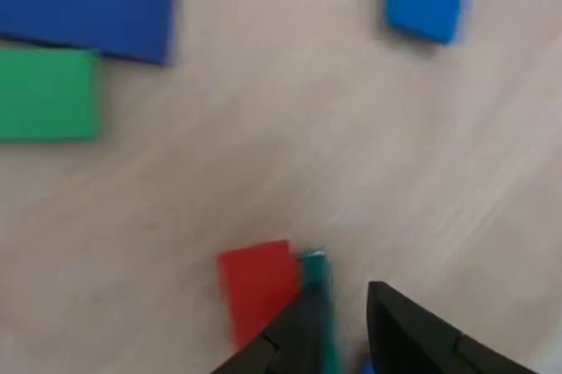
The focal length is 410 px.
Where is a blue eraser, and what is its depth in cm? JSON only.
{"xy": [425, 18], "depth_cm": 10.5}
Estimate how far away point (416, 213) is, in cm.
11.7
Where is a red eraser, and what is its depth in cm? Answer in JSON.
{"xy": [260, 271], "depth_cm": 10.2}
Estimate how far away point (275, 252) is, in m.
0.103
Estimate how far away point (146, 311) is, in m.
0.103
